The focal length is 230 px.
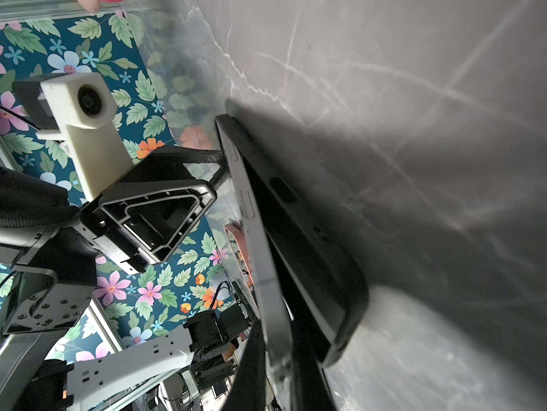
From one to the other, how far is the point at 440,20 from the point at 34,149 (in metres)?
0.874

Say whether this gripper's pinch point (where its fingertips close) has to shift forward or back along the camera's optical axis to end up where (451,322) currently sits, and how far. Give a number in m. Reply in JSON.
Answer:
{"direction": "back", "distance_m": 0.026}

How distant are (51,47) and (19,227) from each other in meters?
0.656

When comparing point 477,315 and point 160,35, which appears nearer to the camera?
point 477,315

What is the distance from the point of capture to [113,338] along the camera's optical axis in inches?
29.77

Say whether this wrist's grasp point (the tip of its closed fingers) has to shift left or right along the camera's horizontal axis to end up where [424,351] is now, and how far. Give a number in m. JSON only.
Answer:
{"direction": "right", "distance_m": 0.055}

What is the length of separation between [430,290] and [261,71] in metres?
0.107

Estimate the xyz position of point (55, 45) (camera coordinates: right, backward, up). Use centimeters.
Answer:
(-55.8, -58.0, 38.2)

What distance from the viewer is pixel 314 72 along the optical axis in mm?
78

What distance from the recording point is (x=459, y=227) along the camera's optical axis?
0.186 feet

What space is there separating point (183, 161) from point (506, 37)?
8.04 inches

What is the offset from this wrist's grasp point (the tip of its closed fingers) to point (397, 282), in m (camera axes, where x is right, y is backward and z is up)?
(0.045, 0.013, 0.022)

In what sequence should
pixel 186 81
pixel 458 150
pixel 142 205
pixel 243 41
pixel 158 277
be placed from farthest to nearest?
pixel 158 277 > pixel 186 81 > pixel 142 205 > pixel 243 41 > pixel 458 150

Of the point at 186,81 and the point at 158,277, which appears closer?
the point at 186,81

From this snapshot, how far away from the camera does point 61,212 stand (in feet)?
0.688

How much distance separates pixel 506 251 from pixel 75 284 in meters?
0.316

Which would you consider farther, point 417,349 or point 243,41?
point 243,41

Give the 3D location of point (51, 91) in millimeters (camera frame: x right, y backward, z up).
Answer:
(-145, -149, 69)

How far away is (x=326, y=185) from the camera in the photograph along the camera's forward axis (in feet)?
0.320

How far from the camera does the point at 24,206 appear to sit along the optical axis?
191 mm

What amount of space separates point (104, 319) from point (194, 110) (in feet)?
2.516

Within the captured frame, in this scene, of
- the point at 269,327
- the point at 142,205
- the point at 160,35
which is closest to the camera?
the point at 269,327

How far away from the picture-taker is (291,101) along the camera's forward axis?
0.096 metres

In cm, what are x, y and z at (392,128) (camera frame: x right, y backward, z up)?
(3.2, -6.1, 2.0)

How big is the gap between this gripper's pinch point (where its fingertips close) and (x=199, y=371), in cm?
51.4

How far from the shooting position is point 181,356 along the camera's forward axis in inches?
18.14

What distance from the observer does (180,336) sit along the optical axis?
1.608 feet
